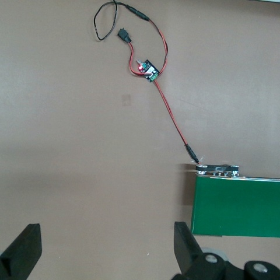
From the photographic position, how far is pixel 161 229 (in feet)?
2.10

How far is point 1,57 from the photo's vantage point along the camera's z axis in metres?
0.55

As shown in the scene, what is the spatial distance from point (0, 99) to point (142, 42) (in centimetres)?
39.7

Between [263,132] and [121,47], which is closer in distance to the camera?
[121,47]

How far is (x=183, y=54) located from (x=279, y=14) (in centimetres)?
27.1

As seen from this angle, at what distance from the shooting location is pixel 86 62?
1.885 feet

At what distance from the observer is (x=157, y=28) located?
1.922ft

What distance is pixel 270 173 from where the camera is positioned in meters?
0.66

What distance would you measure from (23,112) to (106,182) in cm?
28.7

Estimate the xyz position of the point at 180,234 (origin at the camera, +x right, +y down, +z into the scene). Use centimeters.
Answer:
(2.4, 5.6, 13.5)

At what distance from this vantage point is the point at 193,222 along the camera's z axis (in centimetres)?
57.8

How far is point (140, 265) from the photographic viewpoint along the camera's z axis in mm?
645

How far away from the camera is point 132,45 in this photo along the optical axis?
0.58 metres

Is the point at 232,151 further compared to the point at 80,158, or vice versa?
the point at 232,151

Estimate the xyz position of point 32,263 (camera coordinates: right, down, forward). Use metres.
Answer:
(-0.065, 0.075, 0.132)

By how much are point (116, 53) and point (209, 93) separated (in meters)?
0.27

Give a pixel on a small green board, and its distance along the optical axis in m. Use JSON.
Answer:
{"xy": [149, 71], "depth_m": 0.586}
